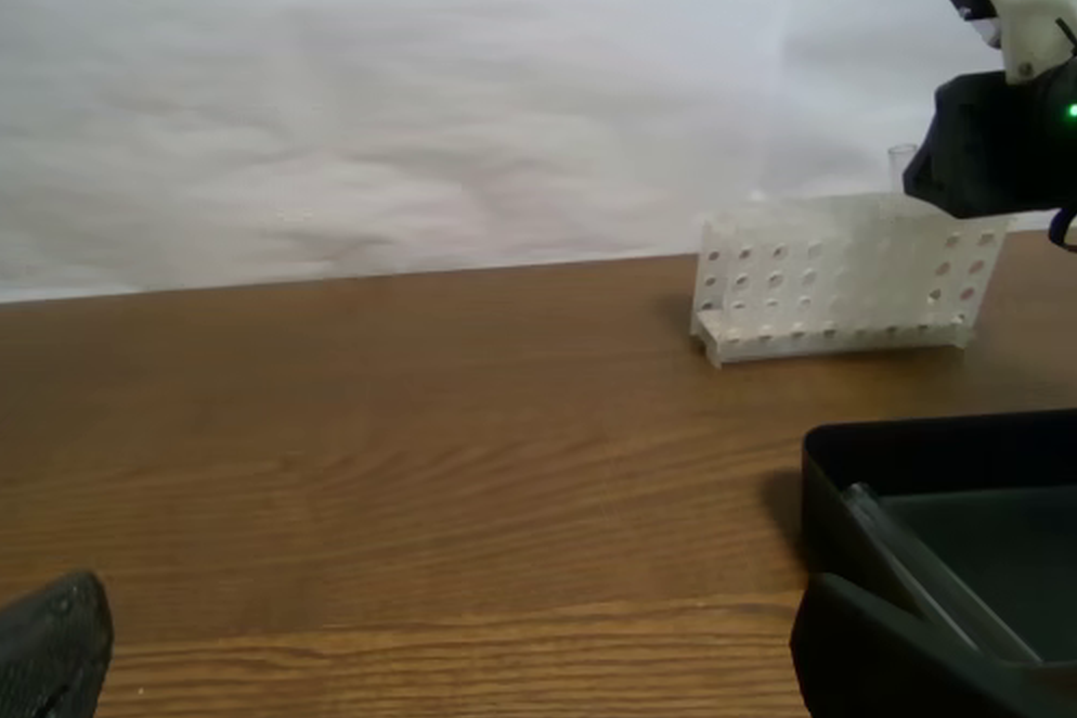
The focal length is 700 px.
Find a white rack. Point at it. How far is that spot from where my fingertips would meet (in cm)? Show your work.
Where the fingertips would meet: pixel (447, 617), depth: about 9.6 cm
White rack: pixel (844, 272), depth: about 44.5 cm
Ahead = object depth - fingertip depth = 44.5 - 9.6 = 34.9 cm
Right of the fingertips: about 25.4 cm
Down from the fingertips: about -9.0 cm
Distance = sqrt(ahead^2 + right^2 + down^2) = sqrt(34.9^2 + 25.4^2 + (-9.0)^2) = 44.1 cm
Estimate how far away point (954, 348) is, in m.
0.475
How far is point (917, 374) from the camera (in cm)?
45.1
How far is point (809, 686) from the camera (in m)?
0.090
